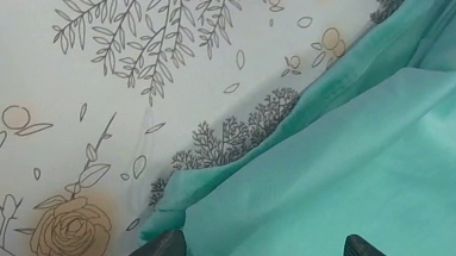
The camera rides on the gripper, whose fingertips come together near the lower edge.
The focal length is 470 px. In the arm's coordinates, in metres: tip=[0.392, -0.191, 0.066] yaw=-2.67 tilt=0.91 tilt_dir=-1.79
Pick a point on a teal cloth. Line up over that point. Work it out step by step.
Teal cloth: pixel (418, 148)
Spot straight below the gripper: (236, 234)
Offset right in the picture ~ 0.098 m
Offset up in the picture ~ 0.022 m
Picture right, in the arm's axes = (cos(yaw), sin(yaw)) = (cos(-2.67), sin(-2.67)) = (-0.891, -0.454)
Picture up, in the arm's axes = (-sin(yaw), cos(yaw)) = (0.454, -0.891)
Move = offset right * picture right + offset up * picture up = 0.098 * (-0.891, -0.454) + 0.022 * (0.454, -0.891) = (-0.077, -0.064) m
Target = tip + move = (0.392, -0.191) + (-0.077, -0.064) = (0.315, -0.255) m
Length of the move = sqrt((-0.077)**2 + (-0.064)**2) = 0.100 m
Already lined up (within 0.02 m)? 0.100 >= 0.02, so no
